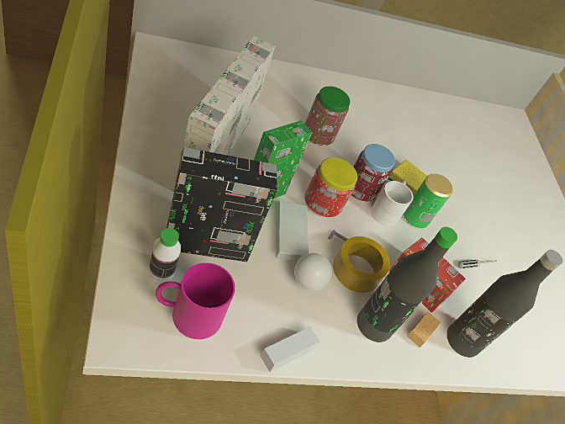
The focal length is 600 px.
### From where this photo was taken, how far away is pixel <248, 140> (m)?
About 1.37 m

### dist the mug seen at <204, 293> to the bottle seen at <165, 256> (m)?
About 0.11 m

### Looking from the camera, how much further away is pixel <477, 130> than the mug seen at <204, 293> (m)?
About 0.57 m

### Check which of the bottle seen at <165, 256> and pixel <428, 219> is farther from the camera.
Pixel <428, 219>

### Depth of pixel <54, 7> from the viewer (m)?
About 2.34 m

